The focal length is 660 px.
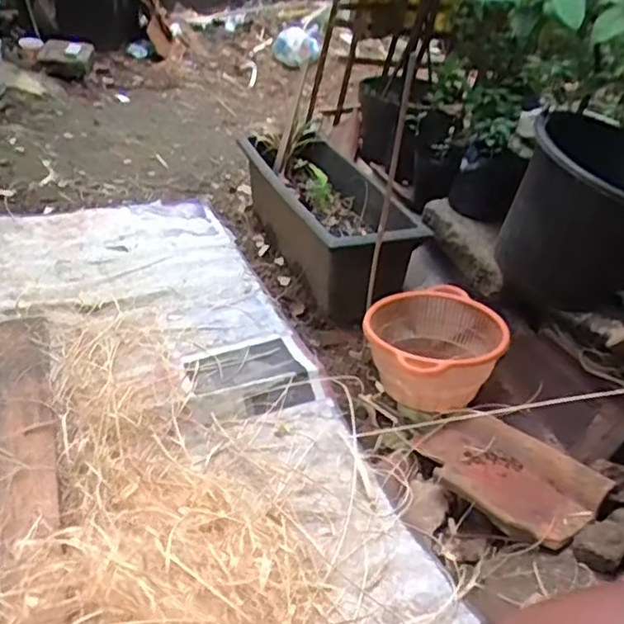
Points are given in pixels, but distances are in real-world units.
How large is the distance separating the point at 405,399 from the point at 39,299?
789 millimetres

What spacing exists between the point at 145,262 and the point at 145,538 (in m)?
0.91

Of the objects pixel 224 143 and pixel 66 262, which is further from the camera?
pixel 224 143

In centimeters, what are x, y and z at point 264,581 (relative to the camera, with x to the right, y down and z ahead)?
(-5.9, 33.5, 82.3)

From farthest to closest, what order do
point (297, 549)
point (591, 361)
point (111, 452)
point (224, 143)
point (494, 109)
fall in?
point (224, 143) > point (494, 109) > point (591, 361) > point (111, 452) > point (297, 549)

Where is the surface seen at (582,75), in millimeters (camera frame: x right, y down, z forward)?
(611, -535, 1495)

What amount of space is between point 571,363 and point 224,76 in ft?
6.74

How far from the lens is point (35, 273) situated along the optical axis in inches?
57.30

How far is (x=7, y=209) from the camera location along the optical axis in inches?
64.39

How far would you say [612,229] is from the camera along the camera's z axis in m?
1.09

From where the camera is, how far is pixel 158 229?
5.173 ft

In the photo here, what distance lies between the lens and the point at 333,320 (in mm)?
1364

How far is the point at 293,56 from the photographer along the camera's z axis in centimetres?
268.2

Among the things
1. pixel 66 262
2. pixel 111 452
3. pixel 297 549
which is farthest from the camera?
pixel 66 262

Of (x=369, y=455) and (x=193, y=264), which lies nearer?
(x=369, y=455)

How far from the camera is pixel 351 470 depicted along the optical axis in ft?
3.38

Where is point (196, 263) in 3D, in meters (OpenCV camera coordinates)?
(-0.266, -0.111, 1.518)

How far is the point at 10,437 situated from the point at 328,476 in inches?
18.55

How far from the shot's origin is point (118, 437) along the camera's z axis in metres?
1.02

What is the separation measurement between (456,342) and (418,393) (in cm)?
19.7

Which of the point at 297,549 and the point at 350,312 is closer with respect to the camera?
the point at 297,549

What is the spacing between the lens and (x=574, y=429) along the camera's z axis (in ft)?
3.49

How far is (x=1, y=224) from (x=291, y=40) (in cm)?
155.9
